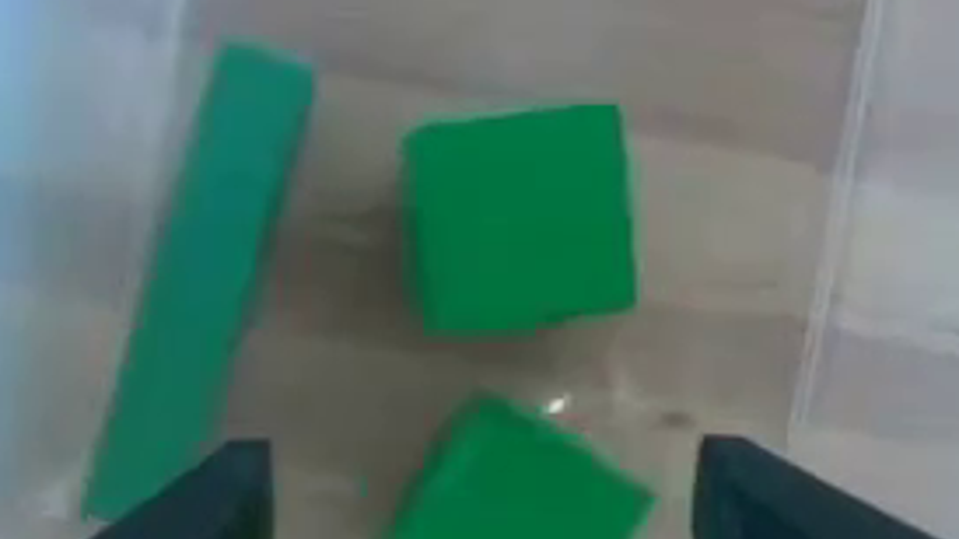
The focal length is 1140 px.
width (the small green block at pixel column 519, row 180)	3 cm.
